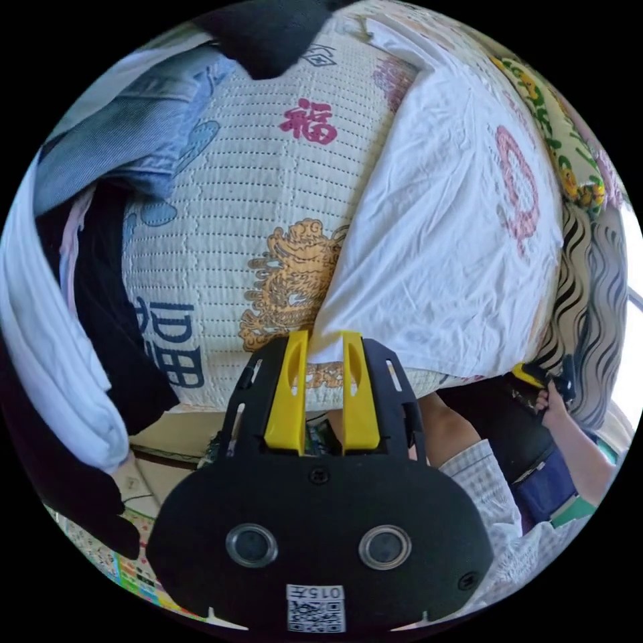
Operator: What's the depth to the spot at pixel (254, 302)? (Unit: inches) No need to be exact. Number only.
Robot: 6
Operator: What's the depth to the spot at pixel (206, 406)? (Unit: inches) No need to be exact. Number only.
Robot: 7
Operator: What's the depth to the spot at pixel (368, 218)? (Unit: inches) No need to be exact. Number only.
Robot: 5
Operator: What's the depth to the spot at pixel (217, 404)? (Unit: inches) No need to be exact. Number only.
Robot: 7
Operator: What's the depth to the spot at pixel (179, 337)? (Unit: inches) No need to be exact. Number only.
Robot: 5
